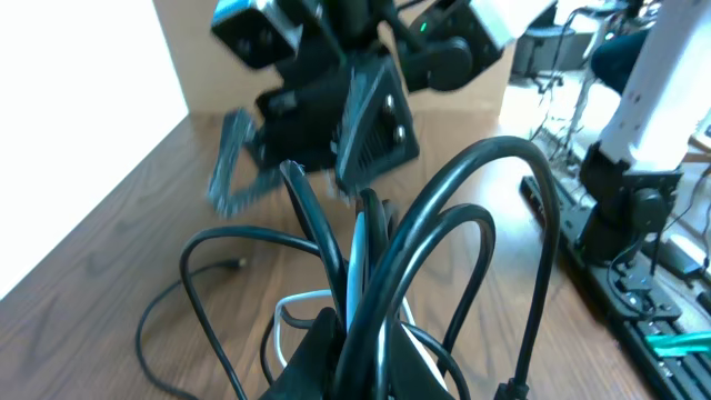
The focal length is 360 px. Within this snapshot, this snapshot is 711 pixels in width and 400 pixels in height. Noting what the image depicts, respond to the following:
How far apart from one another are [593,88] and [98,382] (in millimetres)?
3552

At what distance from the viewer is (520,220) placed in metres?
0.566

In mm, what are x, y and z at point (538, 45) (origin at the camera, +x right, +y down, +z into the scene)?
(1740, -1501, 3458)

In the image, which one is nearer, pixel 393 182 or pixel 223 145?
pixel 223 145

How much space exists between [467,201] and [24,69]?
674 mm

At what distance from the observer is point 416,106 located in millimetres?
938

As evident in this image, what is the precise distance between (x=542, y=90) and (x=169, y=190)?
3.569m

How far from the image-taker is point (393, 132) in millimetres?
221

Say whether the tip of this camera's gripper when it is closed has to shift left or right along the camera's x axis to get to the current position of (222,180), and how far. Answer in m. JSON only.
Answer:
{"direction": "left", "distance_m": 0.084}

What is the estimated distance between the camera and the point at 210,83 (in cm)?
89.5

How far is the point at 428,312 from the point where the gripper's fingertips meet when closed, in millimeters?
355

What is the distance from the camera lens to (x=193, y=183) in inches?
26.24

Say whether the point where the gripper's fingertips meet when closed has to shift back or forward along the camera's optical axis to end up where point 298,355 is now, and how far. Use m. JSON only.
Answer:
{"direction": "back", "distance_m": 0.027}

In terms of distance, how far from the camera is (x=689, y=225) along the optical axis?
1.799m

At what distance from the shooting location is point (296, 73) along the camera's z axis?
242mm

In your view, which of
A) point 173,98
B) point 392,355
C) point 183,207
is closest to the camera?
point 392,355

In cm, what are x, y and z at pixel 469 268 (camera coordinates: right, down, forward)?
(14.9, 9.1, 48.4)

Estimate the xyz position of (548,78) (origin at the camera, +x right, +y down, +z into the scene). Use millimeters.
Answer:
(1904, -1223, 3587)

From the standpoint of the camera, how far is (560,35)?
10.971 ft

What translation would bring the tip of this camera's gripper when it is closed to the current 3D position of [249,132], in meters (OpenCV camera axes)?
(-0.076, -0.082, 0.160)

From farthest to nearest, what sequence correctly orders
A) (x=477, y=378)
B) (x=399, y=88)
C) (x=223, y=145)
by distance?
(x=477, y=378) → (x=223, y=145) → (x=399, y=88)

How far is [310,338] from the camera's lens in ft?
0.246

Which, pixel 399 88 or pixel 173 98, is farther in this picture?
pixel 173 98

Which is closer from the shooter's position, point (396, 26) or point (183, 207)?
point (396, 26)

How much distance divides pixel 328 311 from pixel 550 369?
14.77 inches

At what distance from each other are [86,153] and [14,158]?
0.409ft

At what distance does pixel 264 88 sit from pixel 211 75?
132mm
